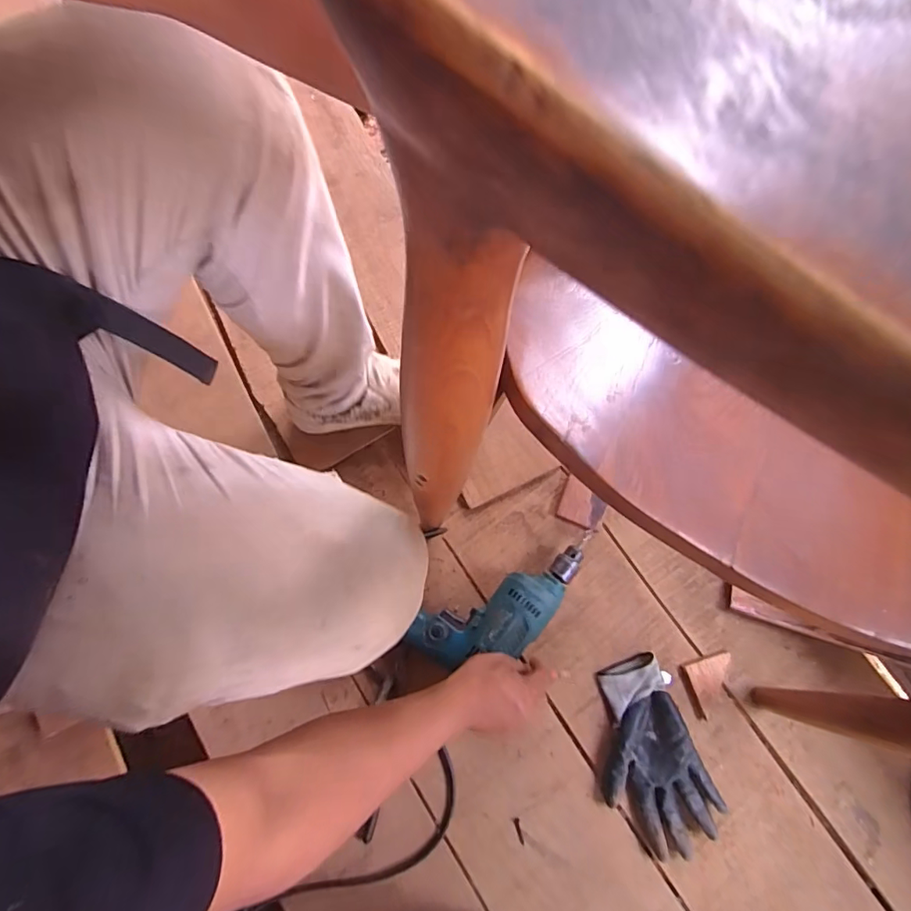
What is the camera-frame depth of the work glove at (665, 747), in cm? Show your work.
Edge pixels: (605, 667), (688, 858)
Real size parallel to the image plane ≈ 26.3 cm
Apparent size = √((688 - 605)² + (858 - 667)²) = 208 px
Focal length ≈ 500 px
Distance = focal length × real size / apparent size = 500 × 26.3 / 208 = 63.2 cm
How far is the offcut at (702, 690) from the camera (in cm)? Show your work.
Edge pixels: (705, 656), (705, 720)
Real size parallel to the image plane ≈ 8.4 cm
Apparent size = 720 - 656 = 64 px
Distance = focal length × real size / apparent size = 500 × 8.4 / 64 = 65.6 cm
